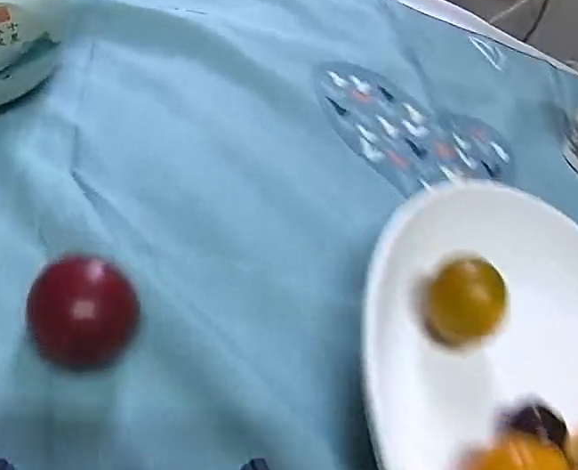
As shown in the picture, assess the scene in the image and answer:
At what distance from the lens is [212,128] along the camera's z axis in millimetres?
283

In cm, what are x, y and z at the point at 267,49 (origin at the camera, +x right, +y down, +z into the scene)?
(-0.8, -12.2, 34.8)

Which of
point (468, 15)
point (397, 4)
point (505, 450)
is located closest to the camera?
point (505, 450)

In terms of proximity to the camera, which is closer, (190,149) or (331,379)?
(331,379)

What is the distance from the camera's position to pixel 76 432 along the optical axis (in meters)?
0.161

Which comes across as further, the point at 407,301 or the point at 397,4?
the point at 397,4

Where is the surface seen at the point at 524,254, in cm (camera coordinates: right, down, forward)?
(13.7, 0.5, 29.4)

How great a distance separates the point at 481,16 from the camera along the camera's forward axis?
1.077 m

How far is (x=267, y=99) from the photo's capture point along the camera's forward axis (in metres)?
0.315

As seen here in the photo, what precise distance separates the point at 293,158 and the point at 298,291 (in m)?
0.085

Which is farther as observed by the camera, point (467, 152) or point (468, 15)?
point (468, 15)

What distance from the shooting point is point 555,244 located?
11.90 inches

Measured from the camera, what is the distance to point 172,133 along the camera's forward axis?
0.271 meters

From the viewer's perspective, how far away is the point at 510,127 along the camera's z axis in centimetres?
41.9

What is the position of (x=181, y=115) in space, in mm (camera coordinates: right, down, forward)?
(-54, -64, 283)

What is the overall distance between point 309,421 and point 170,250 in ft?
0.291

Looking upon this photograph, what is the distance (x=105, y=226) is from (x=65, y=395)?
0.250 ft

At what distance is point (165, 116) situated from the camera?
0.278 meters

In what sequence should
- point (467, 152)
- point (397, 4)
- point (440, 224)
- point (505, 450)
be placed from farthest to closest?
point (397, 4) > point (467, 152) > point (440, 224) > point (505, 450)

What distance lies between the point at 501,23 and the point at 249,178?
40.69 inches

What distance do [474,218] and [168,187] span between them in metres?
0.157

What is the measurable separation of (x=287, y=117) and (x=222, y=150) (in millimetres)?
56

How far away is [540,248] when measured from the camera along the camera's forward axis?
0.299m
